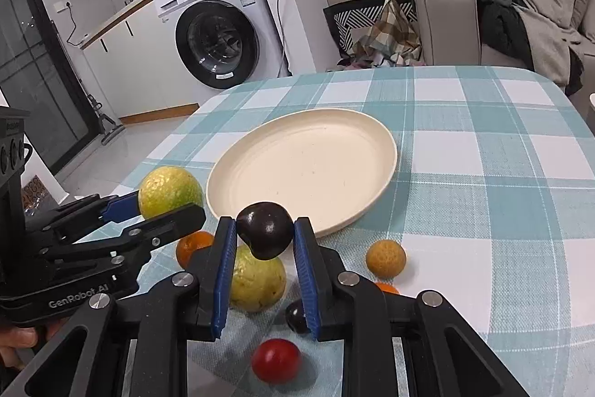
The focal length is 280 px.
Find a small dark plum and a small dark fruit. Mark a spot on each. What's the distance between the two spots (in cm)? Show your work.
Small dark plum: at (264, 225), depth ≈ 11.0 cm
Small dark fruit: at (294, 311), depth ≈ 15.3 cm
Offset in the image plane ≈ 7.0 cm
Depth offset = 15.3 − 11.0 = 4.3 cm
Total distance = √(offset in the image plane² + depth offset²) = √(7.0² + 4.3²) = 8.2 cm
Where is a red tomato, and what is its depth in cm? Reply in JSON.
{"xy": [276, 358], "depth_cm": 12.5}
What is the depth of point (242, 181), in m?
0.315
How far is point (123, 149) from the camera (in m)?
1.957
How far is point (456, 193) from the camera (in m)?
0.199
